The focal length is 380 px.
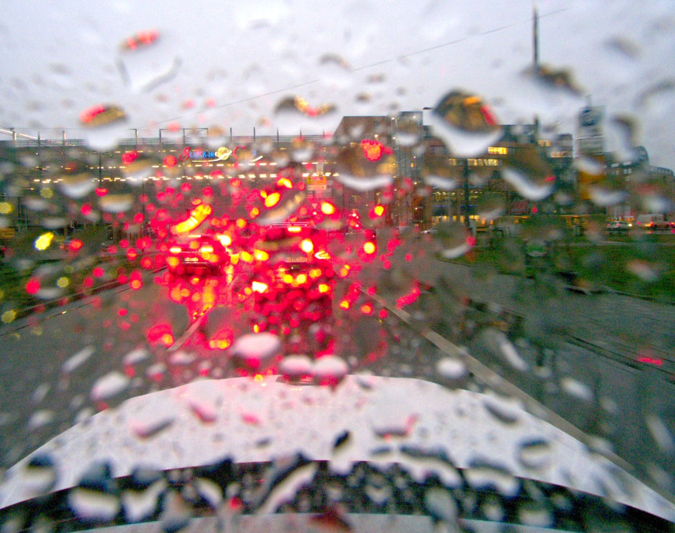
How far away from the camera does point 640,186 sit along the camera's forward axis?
7.93 meters

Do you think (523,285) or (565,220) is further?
(523,285)

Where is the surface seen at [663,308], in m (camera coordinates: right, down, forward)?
(5.63, 0.69, 7.25)

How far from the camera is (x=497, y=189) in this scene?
8.81 meters

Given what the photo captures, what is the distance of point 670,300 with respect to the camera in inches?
291

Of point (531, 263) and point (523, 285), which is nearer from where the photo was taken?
point (523, 285)

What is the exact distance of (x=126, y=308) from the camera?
24.7 ft

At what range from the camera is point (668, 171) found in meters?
7.61

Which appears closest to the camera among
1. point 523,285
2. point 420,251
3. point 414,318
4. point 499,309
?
point 414,318

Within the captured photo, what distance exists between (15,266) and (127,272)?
33.5ft

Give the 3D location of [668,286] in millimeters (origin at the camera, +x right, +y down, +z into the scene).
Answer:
(6853, 364, 8671)

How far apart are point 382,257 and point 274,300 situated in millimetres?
11540

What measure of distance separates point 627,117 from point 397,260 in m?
10.1

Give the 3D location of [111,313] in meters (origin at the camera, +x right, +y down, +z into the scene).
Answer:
(-4.32, 0.89, 6.88)

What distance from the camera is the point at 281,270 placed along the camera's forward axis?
8.17 meters

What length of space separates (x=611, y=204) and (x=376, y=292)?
205 inches

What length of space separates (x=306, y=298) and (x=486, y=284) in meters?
4.70

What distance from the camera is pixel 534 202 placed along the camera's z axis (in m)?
8.56

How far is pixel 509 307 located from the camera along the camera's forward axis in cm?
728

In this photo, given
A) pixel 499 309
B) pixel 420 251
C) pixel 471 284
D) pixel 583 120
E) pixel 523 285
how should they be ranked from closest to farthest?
pixel 499 309
pixel 583 120
pixel 523 285
pixel 471 284
pixel 420 251

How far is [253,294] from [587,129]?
25.2ft

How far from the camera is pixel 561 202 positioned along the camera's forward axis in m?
8.45

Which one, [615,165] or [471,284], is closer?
[615,165]
